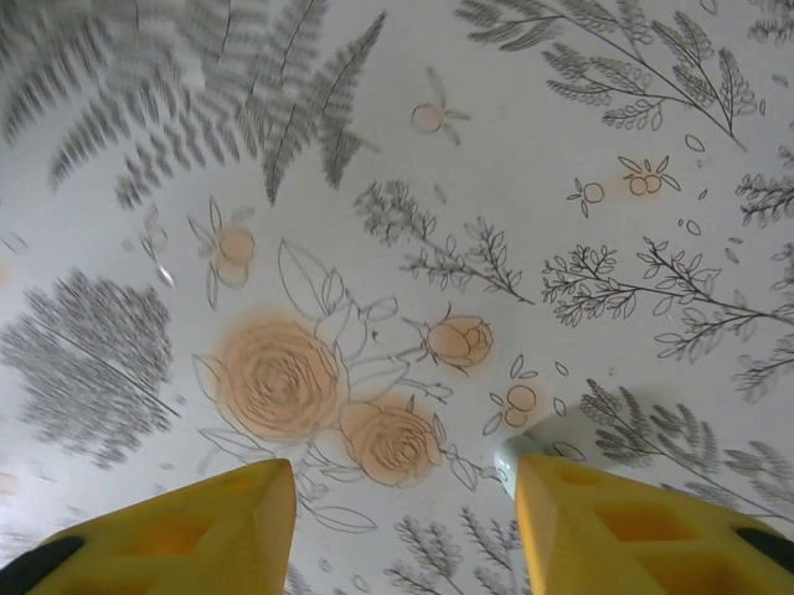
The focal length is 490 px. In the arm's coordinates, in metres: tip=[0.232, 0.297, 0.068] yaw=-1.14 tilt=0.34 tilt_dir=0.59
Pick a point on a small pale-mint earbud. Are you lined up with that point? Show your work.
Small pale-mint earbud: at (508, 462)
Where the gripper would land: (414, 393)
Offset right in the picture: about 0.029 m
Offset up in the picture: about -0.023 m
Picture right, in the arm's axes = (cos(yaw), sin(yaw)) = (cos(-1.14), sin(-1.14)) = (0.418, -0.909)
Picture up, in the arm's axes = (-sin(yaw), cos(yaw)) = (0.909, 0.418)
Move = offset right * picture right + offset up * picture up = 0.029 * (0.418, -0.909) + (-0.023) * (0.909, 0.418) = (-0.009, -0.036) m
New position = tip + move = (0.232, 0.297) + (-0.009, -0.036) = (0.223, 0.261) m
Length of the move = sqrt((-0.009)^2 + (-0.036)^2) = 0.037 m
Lined up (within 0.02 m)? 0.037 >= 0.02, so no
